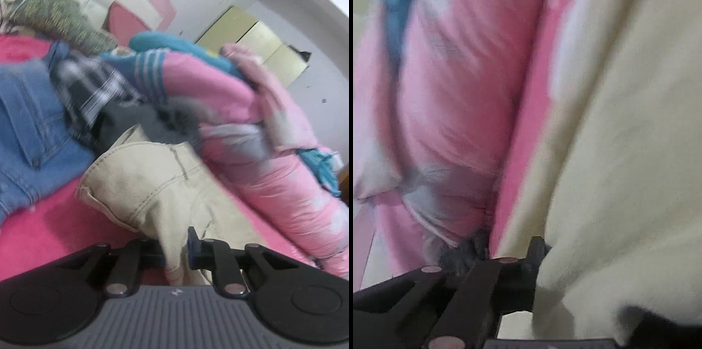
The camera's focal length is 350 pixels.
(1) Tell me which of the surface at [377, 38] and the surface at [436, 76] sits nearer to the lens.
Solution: the surface at [436, 76]
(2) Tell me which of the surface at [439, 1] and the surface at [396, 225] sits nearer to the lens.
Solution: the surface at [439, 1]
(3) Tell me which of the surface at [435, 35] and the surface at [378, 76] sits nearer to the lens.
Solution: the surface at [435, 35]
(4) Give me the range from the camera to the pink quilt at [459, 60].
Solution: about 46.6 centimetres
